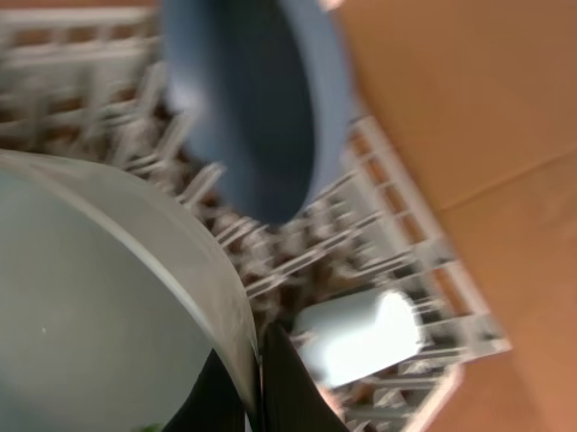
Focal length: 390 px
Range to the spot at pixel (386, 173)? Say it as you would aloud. Forty-four centimetres.
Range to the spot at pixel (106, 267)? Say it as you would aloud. Twelve centimetres.
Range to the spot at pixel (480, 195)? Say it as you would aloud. Sixty centimetres.
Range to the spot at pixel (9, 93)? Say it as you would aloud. Thirty-one centimetres.
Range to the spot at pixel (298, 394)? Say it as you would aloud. Six centimetres.
